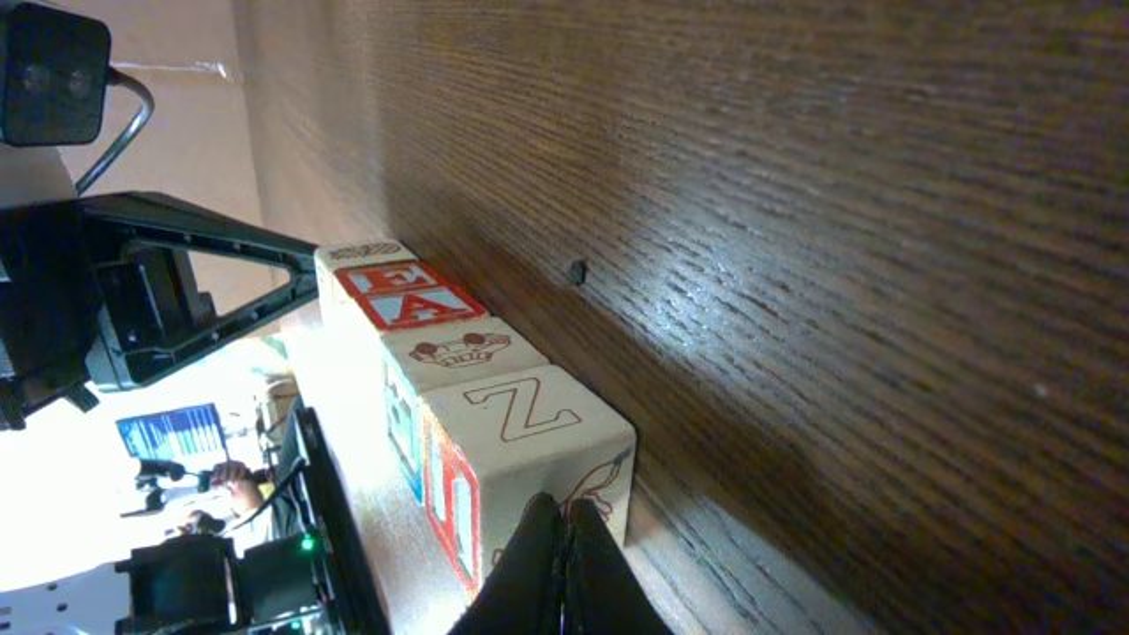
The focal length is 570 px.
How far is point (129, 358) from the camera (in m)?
0.199
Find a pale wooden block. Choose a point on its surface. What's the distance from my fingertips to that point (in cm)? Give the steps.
Where the fingertips would meet: pixel (558, 526), depth ≈ 9.5 cm
Pale wooden block: pixel (526, 438), depth ≈ 9.6 cm
Ahead = object depth - fingertip depth = 9.6 - 9.5 = 0.1 cm
Right of the fingertips ≈ -0.5 cm
Down from the fingertips ≈ -1.4 cm
Total distance = √(ahead² + right² + down²) = √(0.1² + (-0.5)² + (-1.4)²) = 1.5 cm
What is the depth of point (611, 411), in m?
0.105
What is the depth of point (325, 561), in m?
0.479
